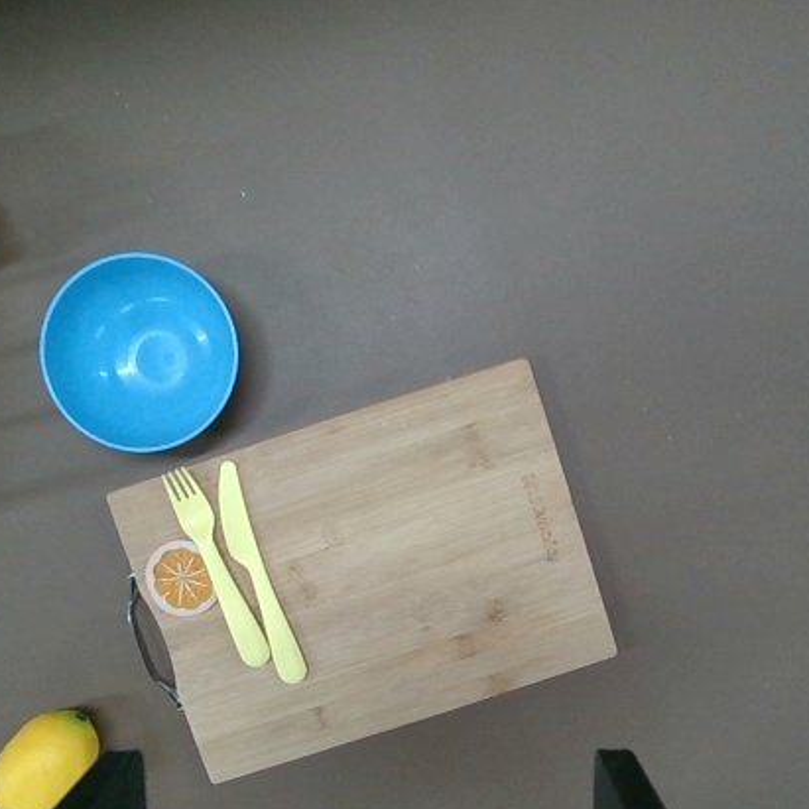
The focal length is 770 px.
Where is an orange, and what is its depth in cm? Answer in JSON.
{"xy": [180, 583], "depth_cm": 56.2}
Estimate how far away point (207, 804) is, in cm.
59.3
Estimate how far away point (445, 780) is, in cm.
59.6
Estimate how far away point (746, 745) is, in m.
0.599
